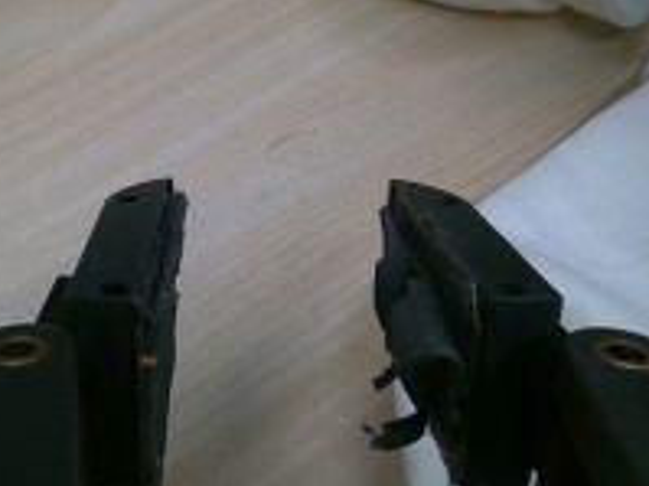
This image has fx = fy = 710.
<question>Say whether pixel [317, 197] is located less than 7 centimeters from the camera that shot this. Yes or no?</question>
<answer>No.</answer>
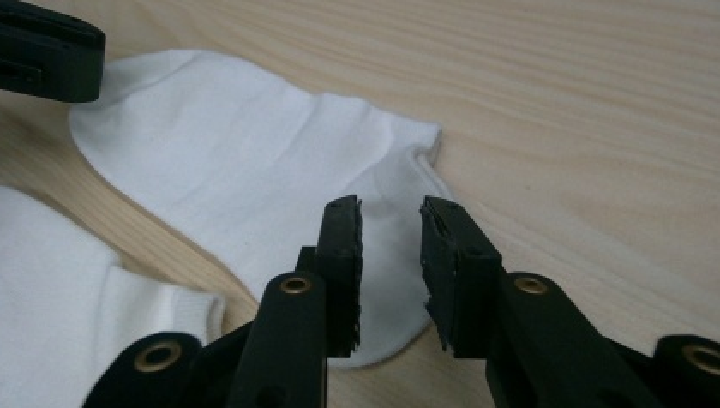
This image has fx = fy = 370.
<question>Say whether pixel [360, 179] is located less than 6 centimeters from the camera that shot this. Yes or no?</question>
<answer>No.</answer>
